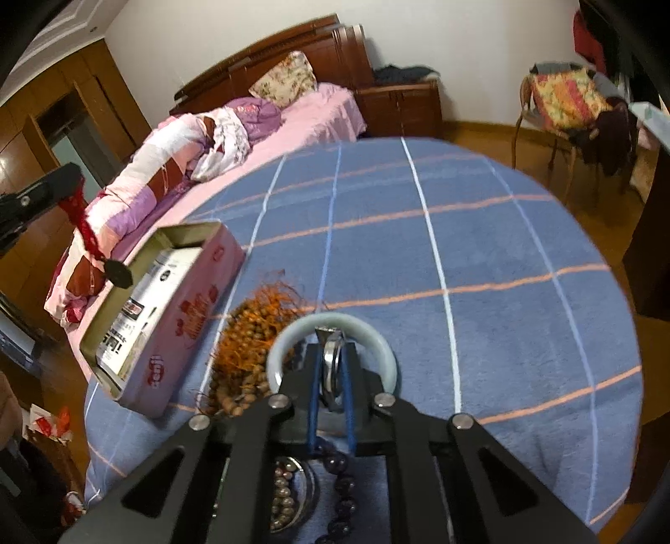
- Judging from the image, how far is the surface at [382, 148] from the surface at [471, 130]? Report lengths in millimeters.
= 1863
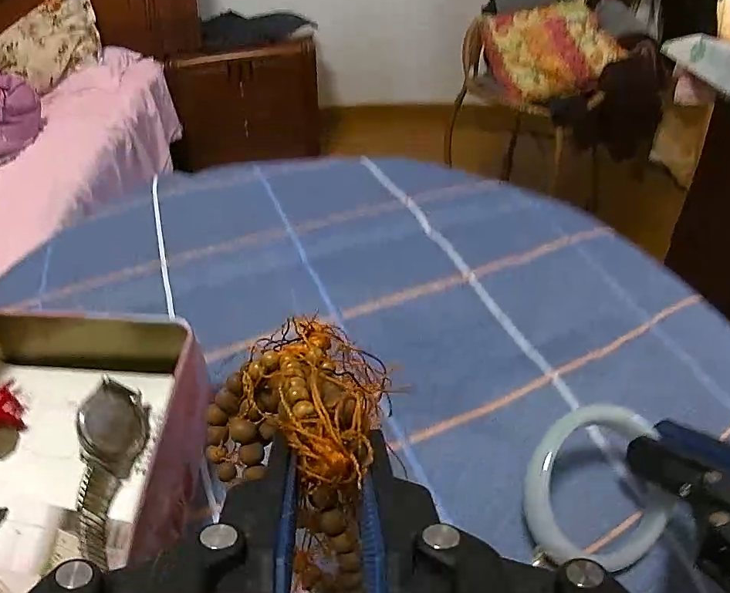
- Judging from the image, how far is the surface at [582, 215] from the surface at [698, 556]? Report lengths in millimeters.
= 302
